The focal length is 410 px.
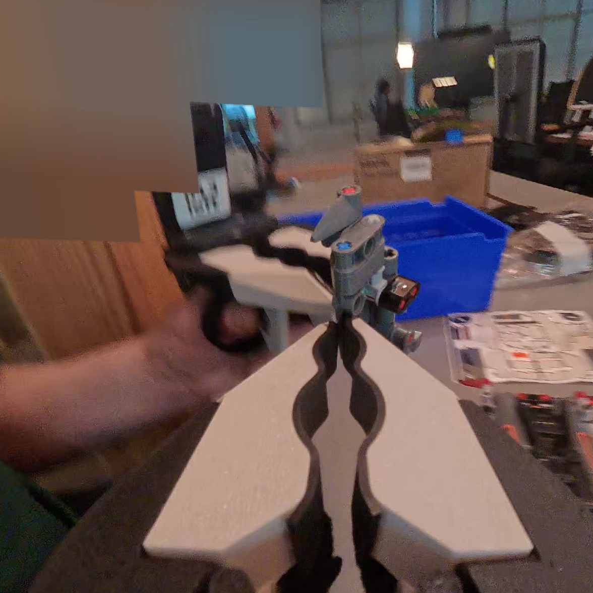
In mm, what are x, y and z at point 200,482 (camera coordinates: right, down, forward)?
(-17, 35, 72)

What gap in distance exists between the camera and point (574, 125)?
219.4 centimetres

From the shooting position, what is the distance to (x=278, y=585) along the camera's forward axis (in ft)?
0.688

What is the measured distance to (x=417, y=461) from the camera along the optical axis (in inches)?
2.86

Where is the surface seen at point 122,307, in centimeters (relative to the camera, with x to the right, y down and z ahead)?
(-24.1, 2.5, 61.1)

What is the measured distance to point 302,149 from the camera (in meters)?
5.208

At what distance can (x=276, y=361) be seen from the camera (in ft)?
0.352

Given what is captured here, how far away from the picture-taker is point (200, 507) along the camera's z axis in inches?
2.63

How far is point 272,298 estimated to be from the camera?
201 mm

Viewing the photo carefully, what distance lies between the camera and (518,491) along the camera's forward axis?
0.064 meters

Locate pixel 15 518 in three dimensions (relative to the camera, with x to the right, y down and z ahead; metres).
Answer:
(-0.154, 0.125, 0.225)

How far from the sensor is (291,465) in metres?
0.074
